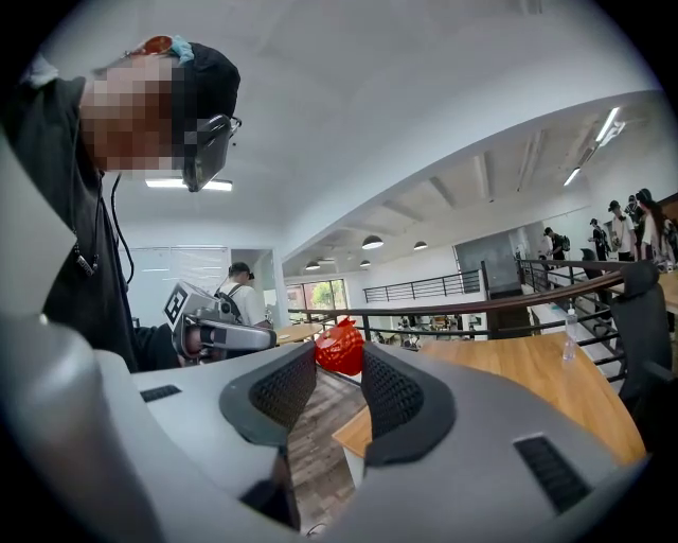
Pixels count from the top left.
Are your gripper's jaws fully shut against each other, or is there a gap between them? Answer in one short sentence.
There is a gap between my gripper's jaws, so they are not fully shut.
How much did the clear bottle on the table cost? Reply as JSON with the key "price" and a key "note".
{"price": null, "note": "I can't tell the price from the photo."}
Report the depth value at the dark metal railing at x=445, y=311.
approx. 105cm
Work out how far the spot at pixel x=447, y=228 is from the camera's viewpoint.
approx. 490cm
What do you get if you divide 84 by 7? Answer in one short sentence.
84 divided by 7 is 12.
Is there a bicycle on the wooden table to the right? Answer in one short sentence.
No, there is no bicycle on the table.
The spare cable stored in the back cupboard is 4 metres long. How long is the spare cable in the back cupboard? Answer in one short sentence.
The spare cable is 4 metres long.
